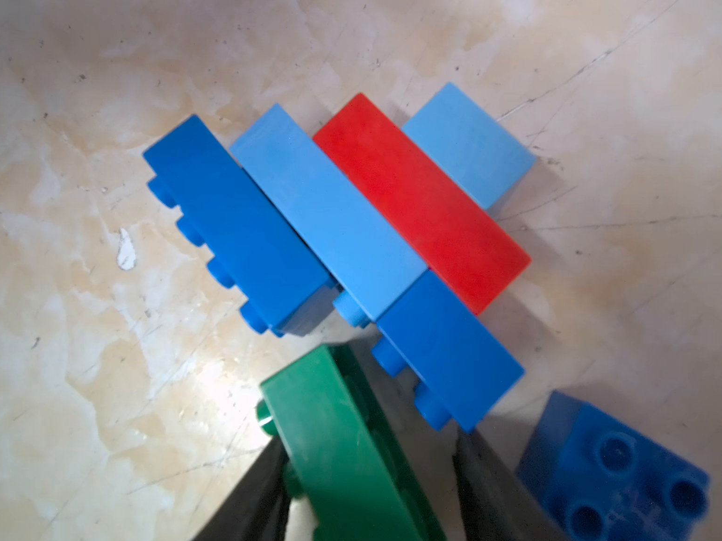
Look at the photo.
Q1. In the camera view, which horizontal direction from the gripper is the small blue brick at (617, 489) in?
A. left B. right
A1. B

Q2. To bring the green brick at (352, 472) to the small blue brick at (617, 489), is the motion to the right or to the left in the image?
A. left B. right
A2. B

